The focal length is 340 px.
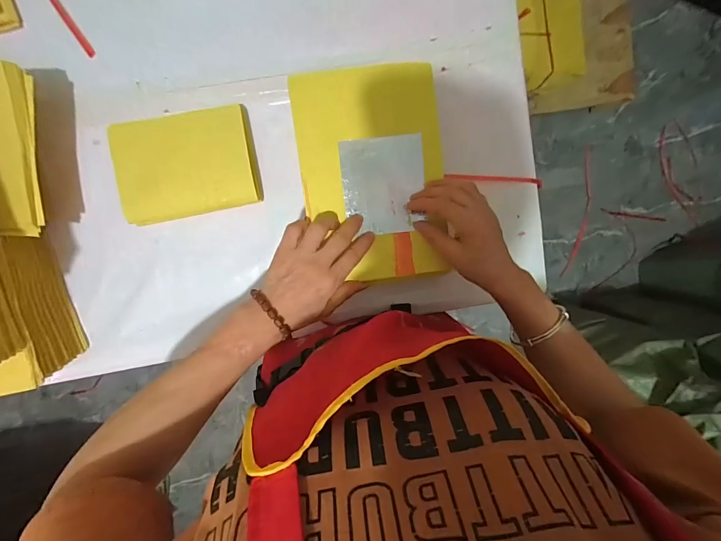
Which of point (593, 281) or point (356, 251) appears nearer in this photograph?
point (356, 251)

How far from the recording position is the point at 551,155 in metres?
1.354

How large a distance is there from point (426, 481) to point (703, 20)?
2056mm

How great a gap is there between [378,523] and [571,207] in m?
1.526

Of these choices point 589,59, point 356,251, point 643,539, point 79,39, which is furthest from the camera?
point 589,59

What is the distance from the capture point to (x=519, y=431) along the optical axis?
176 millimetres

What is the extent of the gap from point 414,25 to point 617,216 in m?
1.378

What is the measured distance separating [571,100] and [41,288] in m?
1.543

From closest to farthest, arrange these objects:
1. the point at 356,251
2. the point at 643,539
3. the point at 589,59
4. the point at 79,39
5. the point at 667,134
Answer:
the point at 643,539
the point at 356,251
the point at 79,39
the point at 589,59
the point at 667,134

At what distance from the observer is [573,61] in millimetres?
1018

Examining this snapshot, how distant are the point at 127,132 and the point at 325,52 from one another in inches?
10.67

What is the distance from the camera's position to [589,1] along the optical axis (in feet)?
3.756

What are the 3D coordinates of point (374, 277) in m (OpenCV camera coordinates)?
(0.015, 0.008, 0.377)

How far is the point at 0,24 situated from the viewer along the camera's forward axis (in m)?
0.385

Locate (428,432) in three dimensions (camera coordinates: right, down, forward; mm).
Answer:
(37, 87, 182)

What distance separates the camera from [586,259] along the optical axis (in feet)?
4.641

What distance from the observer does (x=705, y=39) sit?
135.2 cm

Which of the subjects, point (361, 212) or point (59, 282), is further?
point (59, 282)

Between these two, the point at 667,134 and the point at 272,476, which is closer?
the point at 272,476

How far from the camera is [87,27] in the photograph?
1.300ft

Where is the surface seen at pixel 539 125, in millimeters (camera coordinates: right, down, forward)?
(687, -553, 1301)

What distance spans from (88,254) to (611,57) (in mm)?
1585

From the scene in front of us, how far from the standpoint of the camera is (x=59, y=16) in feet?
1.291
